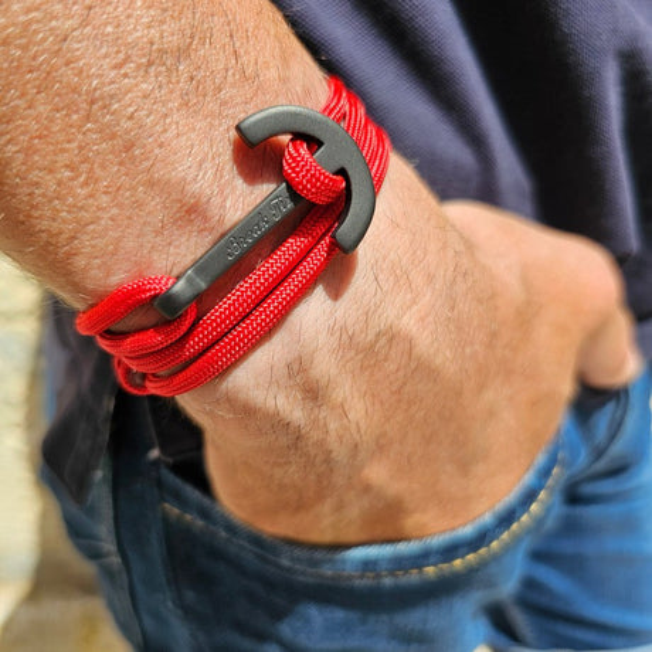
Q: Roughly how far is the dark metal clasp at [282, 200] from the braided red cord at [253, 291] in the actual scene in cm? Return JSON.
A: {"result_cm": 1.7}
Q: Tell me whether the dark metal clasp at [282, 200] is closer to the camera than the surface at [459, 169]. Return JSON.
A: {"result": true}
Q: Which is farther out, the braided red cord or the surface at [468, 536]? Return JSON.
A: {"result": "surface at [468, 536]"}
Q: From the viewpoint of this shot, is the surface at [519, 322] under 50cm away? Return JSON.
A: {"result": true}
